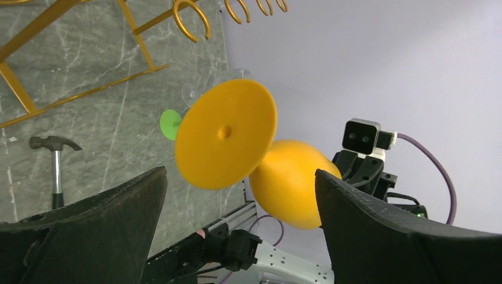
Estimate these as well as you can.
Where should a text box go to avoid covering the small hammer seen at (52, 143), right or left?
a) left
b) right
b
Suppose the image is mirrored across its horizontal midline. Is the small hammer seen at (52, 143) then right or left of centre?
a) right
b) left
b
